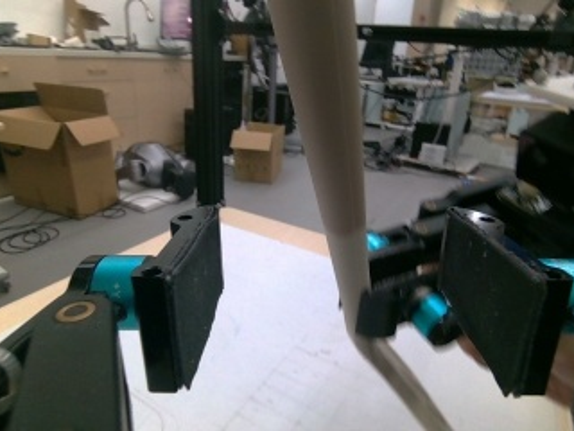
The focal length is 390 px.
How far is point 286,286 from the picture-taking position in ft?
1.68

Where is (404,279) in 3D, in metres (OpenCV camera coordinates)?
(0.045, 0.024, 0.148)

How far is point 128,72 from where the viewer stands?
2835 millimetres

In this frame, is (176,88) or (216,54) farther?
(176,88)

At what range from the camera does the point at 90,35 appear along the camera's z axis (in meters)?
2.73

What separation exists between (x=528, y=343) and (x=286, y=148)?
12.310 feet

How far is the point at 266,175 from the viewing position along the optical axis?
280.7cm

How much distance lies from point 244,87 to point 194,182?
1.54 meters

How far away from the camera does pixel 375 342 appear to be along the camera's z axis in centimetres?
14.8

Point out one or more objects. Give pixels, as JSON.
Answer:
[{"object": "spatula handle", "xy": [330, 162]}]

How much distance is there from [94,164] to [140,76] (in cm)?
111.1

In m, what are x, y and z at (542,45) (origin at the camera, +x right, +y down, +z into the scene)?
(0.567, -0.376, 0.845)

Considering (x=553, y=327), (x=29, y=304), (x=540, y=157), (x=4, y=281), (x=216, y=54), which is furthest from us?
(x=4, y=281)

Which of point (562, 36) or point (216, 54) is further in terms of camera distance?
point (216, 54)

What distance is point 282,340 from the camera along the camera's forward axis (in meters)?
0.42

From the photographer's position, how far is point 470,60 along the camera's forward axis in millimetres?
3715

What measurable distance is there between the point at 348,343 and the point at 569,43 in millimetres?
840

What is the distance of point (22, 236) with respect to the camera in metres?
1.92
